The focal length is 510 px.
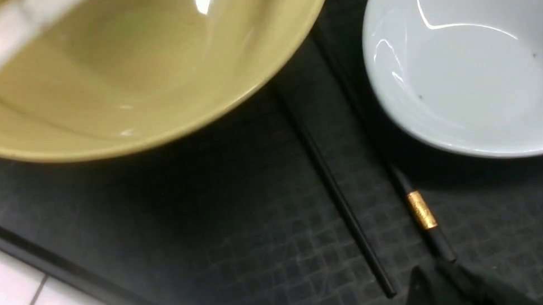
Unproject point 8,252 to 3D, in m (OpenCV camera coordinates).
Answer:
(-0.137, 0.052, 0.262)

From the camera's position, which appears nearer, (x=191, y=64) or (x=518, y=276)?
(x=518, y=276)

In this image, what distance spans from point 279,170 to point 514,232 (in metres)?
0.121

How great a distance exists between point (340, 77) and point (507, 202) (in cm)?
11.2

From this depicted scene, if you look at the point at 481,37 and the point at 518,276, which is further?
the point at 481,37

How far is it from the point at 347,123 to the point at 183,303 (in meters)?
0.131

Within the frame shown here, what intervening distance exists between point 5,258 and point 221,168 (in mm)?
123

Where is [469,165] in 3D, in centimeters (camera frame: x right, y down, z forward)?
(10.4, 0.7, 27.0)

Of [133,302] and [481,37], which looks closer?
[133,302]

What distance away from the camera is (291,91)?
0.979ft

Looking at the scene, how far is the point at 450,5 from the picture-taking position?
0.300 m

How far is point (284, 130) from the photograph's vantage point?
28.7cm

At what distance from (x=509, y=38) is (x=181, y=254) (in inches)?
8.67

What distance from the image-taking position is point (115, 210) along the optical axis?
0.272 metres

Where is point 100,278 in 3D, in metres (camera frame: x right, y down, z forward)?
(-0.087, 0.064, 0.255)

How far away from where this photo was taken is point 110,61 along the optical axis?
0.984 feet

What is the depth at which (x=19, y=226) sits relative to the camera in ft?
0.889

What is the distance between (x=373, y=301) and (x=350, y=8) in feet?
0.589

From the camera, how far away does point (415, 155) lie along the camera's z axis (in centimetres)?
27.4

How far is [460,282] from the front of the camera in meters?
0.105

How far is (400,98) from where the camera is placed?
0.885ft
